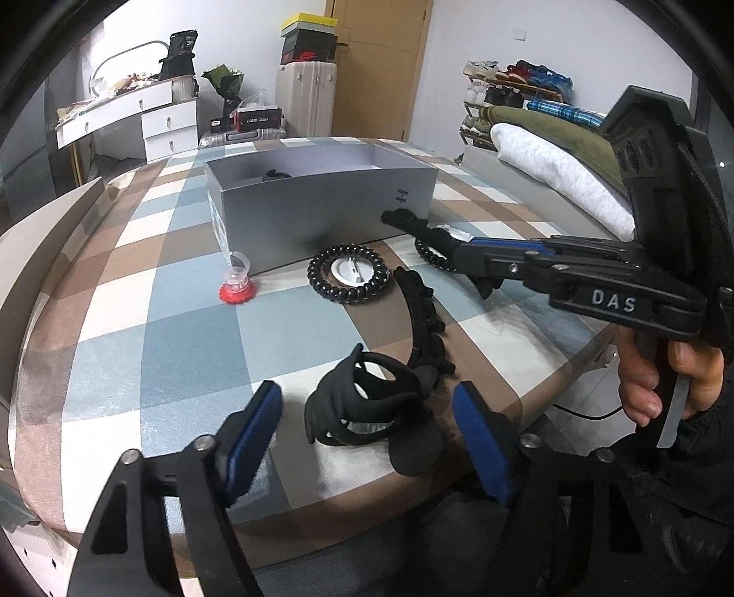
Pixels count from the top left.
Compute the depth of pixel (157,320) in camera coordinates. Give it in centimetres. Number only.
14.3

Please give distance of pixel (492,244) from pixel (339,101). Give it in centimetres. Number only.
228.1

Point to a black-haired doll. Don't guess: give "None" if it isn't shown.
None

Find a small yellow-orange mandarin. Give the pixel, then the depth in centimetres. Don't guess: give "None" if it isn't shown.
None

